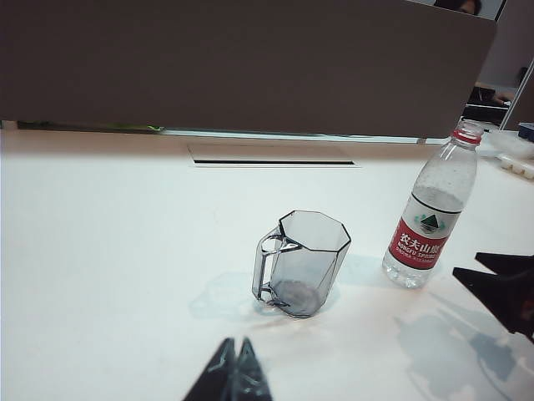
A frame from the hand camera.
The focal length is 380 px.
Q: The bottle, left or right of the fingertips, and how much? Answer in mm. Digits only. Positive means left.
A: -212
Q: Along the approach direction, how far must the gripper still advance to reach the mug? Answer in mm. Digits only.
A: 308
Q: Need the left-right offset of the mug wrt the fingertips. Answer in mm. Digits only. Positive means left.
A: -50
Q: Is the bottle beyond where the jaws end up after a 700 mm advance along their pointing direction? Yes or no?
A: No.
